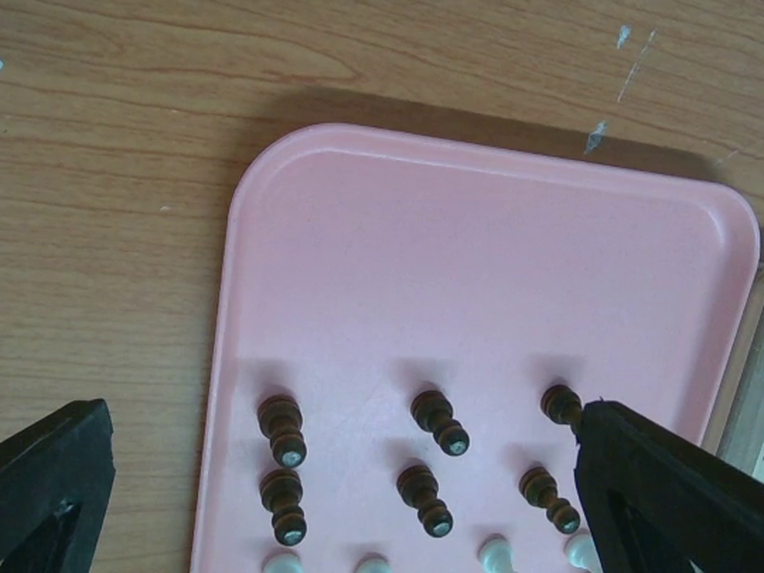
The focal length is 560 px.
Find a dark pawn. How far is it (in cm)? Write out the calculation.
Pixel: (418, 487)
Edge pixels: (408, 468), (442, 537)
Span in the image = sqrt((442 - 408)^2 + (537 - 468)^2) = 77 px
Physical span: about 2.8 cm
Distance from the camera = focal length * physical span / span in the image = 560 * 2.8 / 77 = 20.4 cm
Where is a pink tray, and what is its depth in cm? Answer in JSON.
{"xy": [398, 262], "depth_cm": 20.3}
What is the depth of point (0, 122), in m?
0.163
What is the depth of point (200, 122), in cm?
17.7
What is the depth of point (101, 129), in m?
0.170
